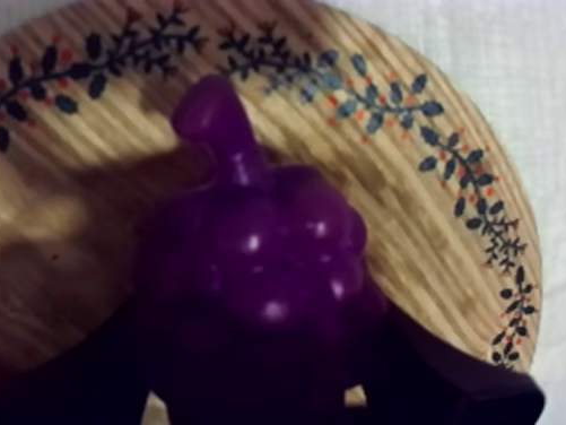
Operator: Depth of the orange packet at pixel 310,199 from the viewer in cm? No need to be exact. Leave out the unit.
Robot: Orange packet not visible.
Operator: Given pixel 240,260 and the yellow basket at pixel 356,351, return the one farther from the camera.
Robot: Not visible.
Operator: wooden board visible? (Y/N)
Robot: Y.
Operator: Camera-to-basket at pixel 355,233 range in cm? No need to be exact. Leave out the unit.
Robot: Can't see any basket.
